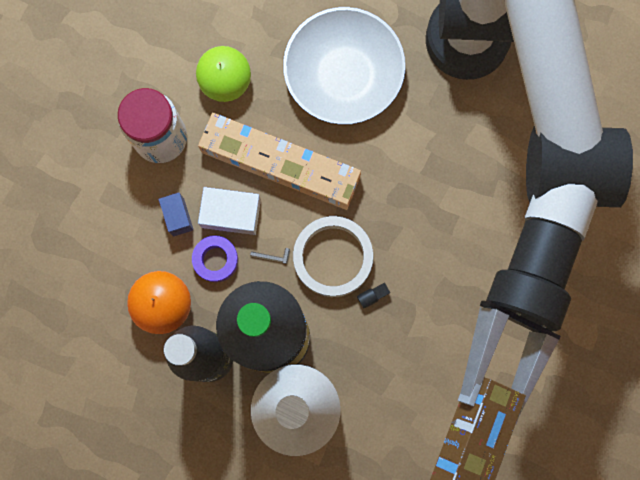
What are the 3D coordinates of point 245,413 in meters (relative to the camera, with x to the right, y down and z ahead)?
(-0.091, 0.212, 1.164)

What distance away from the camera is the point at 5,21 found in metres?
1.25

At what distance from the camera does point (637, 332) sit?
117.2 cm

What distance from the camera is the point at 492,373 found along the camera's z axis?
116.7cm

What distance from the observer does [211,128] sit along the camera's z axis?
1.18 m

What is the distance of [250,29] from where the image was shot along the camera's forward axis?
1.24 meters

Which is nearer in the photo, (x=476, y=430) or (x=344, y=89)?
(x=476, y=430)

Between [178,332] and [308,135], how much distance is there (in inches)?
12.93

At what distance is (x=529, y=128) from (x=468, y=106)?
0.08m

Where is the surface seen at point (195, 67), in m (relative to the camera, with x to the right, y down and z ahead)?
(-0.161, -0.223, 1.233)

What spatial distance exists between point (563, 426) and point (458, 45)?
0.48 metres

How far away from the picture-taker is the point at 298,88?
1.21 m

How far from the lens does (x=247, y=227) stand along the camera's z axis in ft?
3.83

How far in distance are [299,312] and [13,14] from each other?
0.61 metres

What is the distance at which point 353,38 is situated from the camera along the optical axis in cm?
122.8

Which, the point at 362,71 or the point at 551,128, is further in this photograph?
the point at 362,71

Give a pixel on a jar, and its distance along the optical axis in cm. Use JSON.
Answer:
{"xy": [152, 125], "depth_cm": 111.0}

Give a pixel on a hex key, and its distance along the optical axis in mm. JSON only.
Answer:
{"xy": [272, 257], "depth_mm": 1187}
